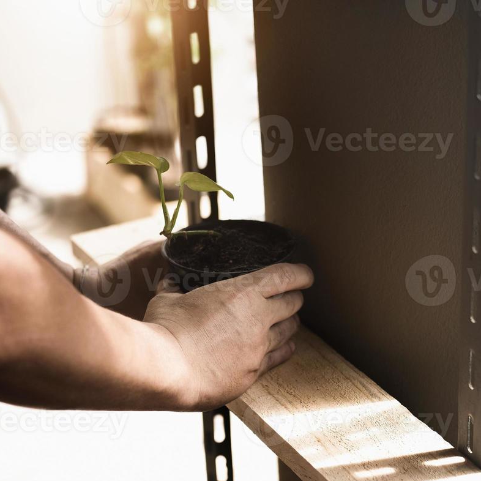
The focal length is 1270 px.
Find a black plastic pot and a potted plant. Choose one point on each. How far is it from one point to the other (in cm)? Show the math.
Black plastic pot: at (212, 276), depth ≈ 89.5 cm
Potted plant: at (212, 237), depth ≈ 95.1 cm
Difference across the image ≈ 3.1 cm
Depth difference = 95.1 - 89.5 = 5.6 cm
Straight-line distance = √(difference across the image² + depth difference²) = √(3.1² + 5.6²) = 6.4 cm
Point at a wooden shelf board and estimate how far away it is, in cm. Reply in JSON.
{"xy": [360, 448], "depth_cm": 81.8}
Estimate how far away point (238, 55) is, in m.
2.834
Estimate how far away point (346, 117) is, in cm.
89.1
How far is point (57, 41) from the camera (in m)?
3.143
